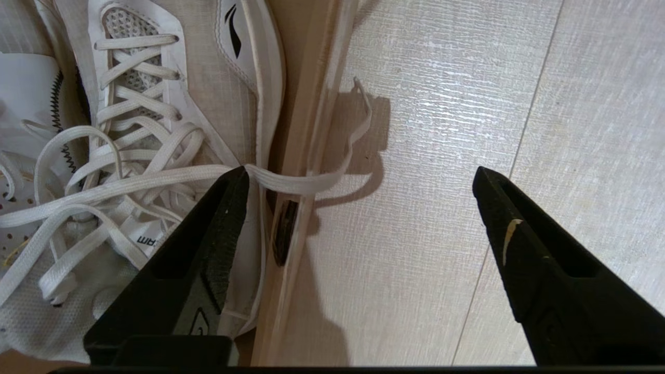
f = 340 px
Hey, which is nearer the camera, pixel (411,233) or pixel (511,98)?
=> pixel (511,98)
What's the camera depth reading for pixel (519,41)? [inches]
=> 7.7 in
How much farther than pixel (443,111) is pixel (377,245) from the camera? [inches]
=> 1.4 in
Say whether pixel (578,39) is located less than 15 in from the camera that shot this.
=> yes
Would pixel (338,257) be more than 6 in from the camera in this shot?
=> yes
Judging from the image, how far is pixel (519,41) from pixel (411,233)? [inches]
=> 5.5 in
